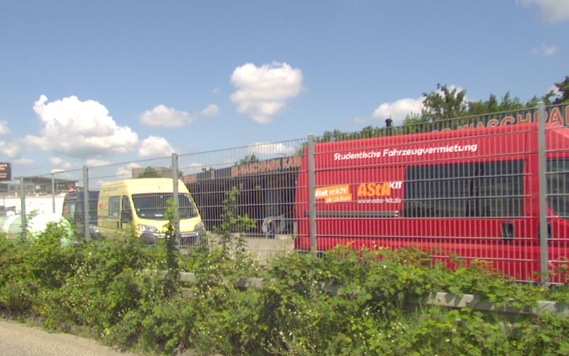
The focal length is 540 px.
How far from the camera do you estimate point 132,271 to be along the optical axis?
6488 mm

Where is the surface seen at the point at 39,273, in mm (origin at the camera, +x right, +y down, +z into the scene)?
(-3557, 1350, 7425)

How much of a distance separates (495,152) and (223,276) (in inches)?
119

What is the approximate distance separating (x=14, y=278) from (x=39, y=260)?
804mm

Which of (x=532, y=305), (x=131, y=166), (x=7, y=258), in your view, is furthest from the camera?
(x=131, y=166)

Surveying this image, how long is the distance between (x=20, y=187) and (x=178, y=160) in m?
5.04

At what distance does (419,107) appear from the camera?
65.9 m

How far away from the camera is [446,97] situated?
64075mm

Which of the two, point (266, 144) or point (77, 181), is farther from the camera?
point (77, 181)

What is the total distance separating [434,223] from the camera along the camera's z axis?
725cm

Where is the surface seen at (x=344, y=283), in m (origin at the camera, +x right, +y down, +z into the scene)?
(0.56, 0.99, 5.32)

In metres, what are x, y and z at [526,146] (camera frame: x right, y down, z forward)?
(2.77, -0.34, 6.82)

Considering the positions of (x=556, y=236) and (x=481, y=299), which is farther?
(x=556, y=236)

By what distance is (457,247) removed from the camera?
707cm

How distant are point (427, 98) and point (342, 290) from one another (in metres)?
63.4

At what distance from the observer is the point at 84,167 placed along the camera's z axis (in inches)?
385

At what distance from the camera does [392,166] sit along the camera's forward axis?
21.1 ft

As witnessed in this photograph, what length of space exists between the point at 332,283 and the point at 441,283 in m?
1.01

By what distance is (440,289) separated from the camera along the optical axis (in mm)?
4718

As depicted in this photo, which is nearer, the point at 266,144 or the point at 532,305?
the point at 532,305

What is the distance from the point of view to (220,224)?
628 centimetres

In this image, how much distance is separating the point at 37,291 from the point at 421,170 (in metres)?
5.48

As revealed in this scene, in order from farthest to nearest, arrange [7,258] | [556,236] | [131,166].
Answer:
1. [131,166]
2. [7,258]
3. [556,236]
